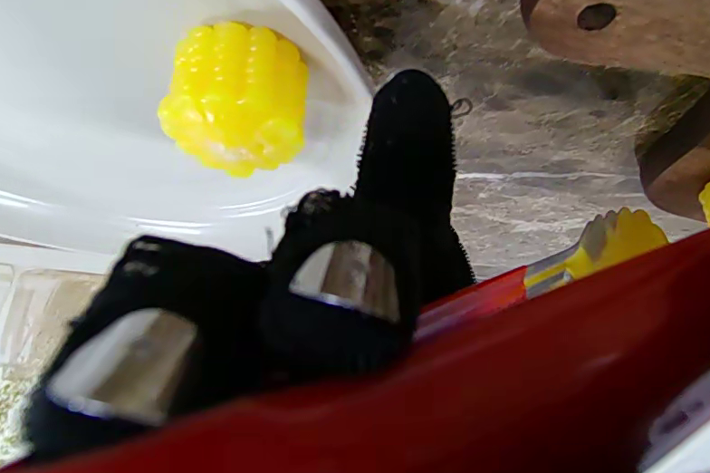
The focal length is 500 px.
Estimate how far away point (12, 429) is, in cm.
42.1
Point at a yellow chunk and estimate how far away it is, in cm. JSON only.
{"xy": [234, 103], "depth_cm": 14.3}
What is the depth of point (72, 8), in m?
0.156
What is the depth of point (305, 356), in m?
0.061
